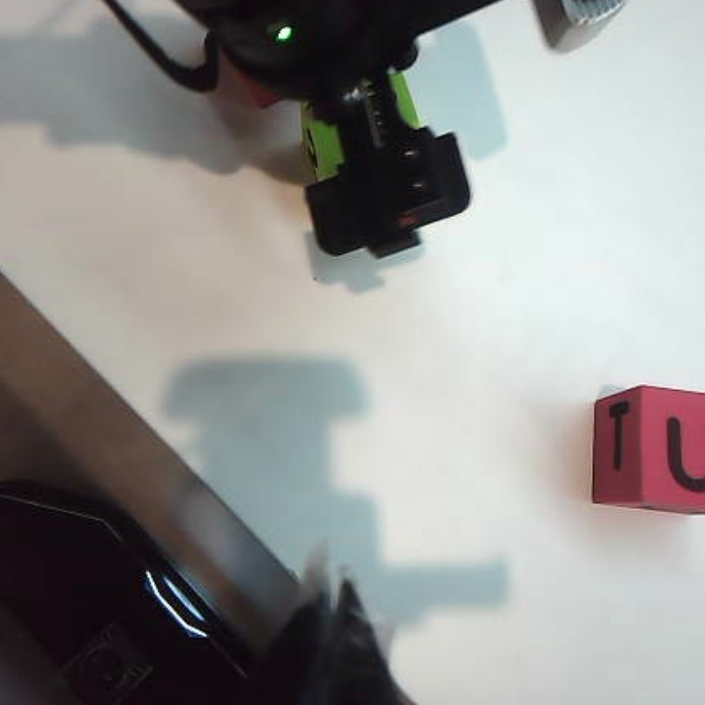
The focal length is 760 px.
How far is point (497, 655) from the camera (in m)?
0.348
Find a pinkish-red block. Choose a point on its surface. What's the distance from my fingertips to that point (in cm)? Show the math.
Where the fingertips would meet: pixel (332, 596), depth ≈ 9.6 cm
Pinkish-red block: pixel (668, 445), depth ≈ 33.1 cm
Ahead = object depth - fingertip depth = 33.1 - 9.6 = 23.5 cm
Right of the fingertips ≈ 12.3 cm
Down from the fingertips ≈ 2.6 cm
Straight-line distance = √(ahead² + right² + down²) = √(23.5² + 12.3² + 2.6²) = 26.7 cm
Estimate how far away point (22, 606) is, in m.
0.884
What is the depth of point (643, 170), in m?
0.425
